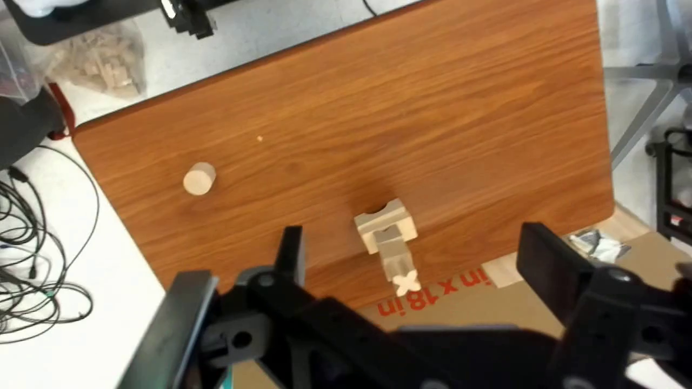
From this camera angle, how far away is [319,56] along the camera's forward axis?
429 mm

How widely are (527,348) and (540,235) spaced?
65 millimetres

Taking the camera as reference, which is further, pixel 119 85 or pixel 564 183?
pixel 119 85

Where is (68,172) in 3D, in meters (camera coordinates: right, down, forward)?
(-0.814, -0.070, 1.163)

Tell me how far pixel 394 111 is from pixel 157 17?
906 millimetres

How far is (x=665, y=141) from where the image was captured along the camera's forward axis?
50.79 inches

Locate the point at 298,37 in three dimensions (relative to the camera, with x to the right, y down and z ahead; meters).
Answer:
(-0.136, -0.443, 1.110)

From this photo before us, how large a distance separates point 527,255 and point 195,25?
0.446 meters

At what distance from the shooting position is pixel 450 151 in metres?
0.483

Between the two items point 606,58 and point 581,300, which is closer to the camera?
point 581,300

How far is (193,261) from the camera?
1.638 feet

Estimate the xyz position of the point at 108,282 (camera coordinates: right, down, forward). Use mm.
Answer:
(-776, 282, 1295)

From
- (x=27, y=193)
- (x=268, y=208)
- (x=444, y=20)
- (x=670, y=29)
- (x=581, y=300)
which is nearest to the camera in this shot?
(x=581, y=300)

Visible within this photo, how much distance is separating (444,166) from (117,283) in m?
1.234

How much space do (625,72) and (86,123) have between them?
124.1 centimetres

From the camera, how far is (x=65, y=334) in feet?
4.434

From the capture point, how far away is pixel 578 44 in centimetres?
45.0

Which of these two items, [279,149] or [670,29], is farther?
[670,29]

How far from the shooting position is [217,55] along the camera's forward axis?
110.7cm

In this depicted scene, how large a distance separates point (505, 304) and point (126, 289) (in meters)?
1.239

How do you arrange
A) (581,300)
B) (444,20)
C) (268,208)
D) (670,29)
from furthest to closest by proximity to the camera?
(670,29), (268,208), (444,20), (581,300)

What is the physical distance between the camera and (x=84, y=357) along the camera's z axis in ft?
4.581

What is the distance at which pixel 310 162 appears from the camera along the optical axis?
469 millimetres
